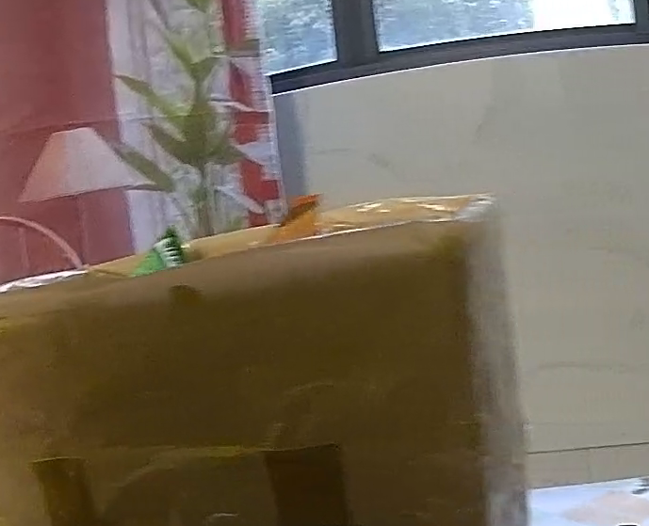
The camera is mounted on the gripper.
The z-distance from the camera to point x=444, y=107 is 5 feet.
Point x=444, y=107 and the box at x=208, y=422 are 5 feet apart.
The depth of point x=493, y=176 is 5 feet.
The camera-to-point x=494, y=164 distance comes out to 5 feet.
